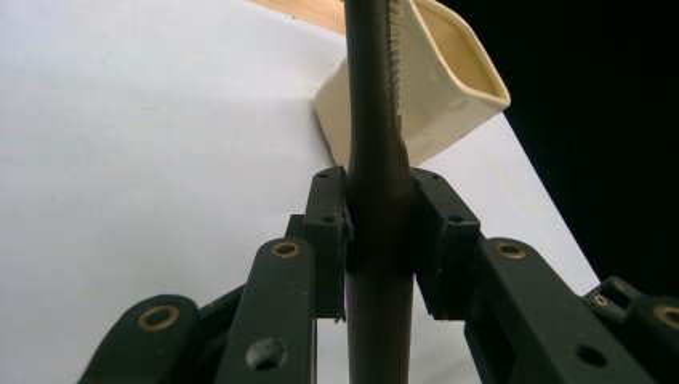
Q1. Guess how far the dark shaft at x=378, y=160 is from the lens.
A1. Approximately 86 mm

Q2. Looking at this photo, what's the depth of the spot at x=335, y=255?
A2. Approximately 76 mm

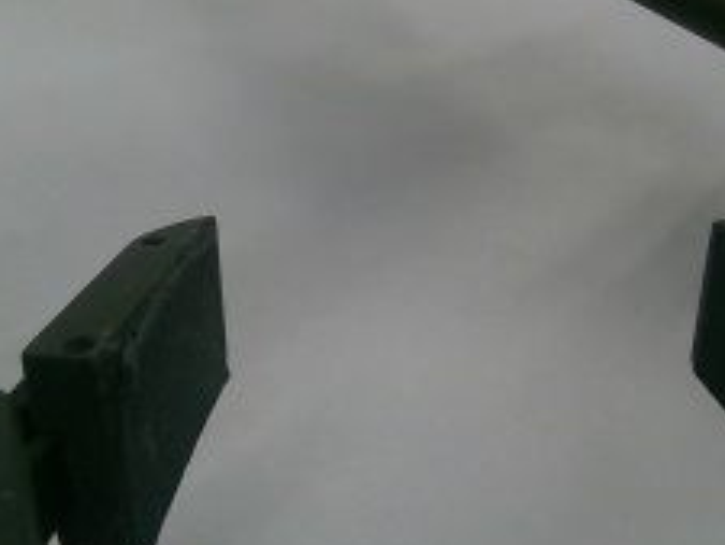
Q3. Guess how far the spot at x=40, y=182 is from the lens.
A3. Approximately 183 mm

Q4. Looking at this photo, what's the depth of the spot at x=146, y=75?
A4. Approximately 215 mm

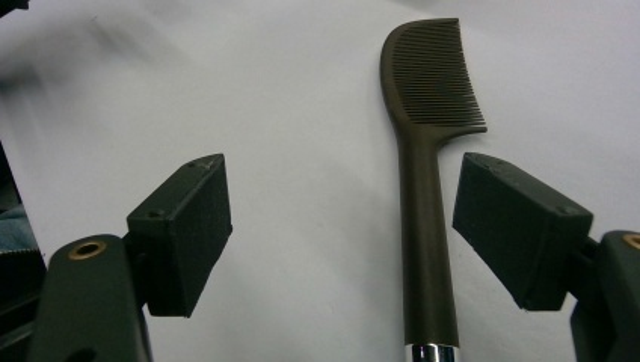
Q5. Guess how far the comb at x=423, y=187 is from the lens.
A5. Approximately 148 mm

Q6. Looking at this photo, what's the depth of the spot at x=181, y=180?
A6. Approximately 84 mm

